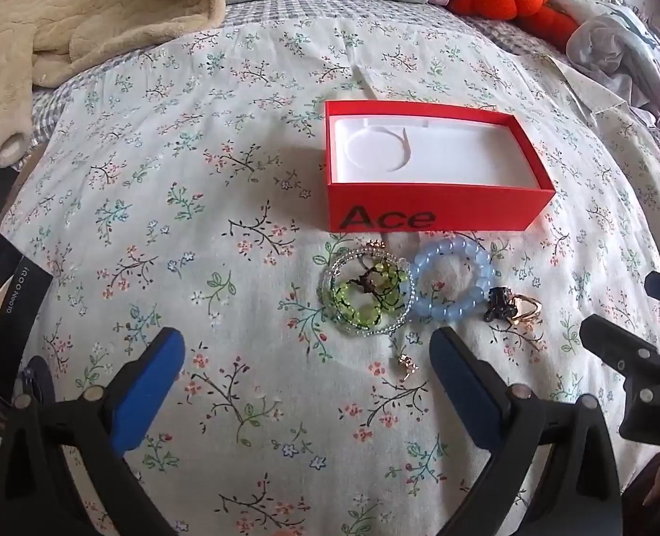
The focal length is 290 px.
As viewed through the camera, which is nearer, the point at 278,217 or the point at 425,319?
the point at 425,319

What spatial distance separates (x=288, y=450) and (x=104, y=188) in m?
0.299

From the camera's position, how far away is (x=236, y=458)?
0.145 m

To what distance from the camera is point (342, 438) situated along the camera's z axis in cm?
15.5

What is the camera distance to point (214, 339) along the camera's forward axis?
0.602ft

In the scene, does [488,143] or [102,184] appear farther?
[102,184]

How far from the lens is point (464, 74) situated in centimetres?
34.8

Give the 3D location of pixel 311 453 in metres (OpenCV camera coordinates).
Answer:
(-0.009, 0.112, 0.150)

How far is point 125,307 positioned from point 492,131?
0.341 meters

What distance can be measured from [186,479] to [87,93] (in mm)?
603

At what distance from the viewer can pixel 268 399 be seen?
16.7 cm

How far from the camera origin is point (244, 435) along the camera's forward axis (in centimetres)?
15.4

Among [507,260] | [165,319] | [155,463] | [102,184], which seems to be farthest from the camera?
[102,184]

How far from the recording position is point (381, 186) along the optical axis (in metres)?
0.172

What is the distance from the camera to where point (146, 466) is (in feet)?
0.436

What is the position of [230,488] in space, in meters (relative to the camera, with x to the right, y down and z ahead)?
(-0.057, 0.139, 0.135)

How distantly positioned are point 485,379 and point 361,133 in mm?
199

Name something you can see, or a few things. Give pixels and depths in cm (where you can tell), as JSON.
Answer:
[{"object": "red box", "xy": [436, 207], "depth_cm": 19.2}, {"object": "beige fleece garment", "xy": [80, 14]}, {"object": "floral bedspread", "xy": [232, 148], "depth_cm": 25.6}]
